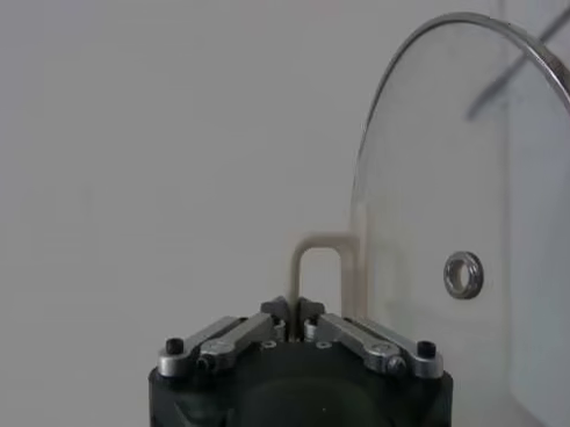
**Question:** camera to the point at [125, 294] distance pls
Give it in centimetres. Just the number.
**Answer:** 53.7

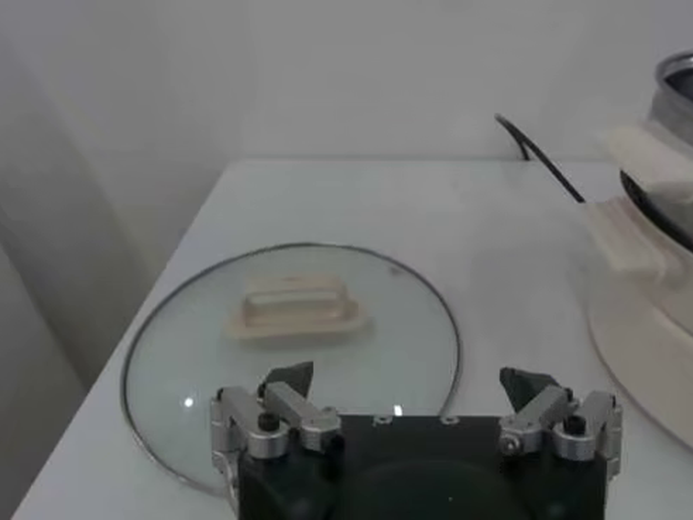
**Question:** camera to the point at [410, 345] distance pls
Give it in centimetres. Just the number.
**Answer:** 39.8

